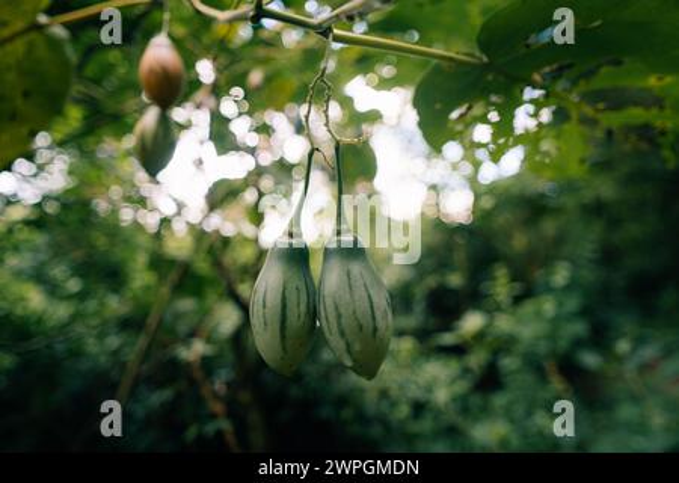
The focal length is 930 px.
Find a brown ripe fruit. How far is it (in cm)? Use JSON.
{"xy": [162, 71], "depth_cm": 75.0}
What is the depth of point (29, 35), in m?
0.683
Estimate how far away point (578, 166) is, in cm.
109.4
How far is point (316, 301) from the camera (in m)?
0.722
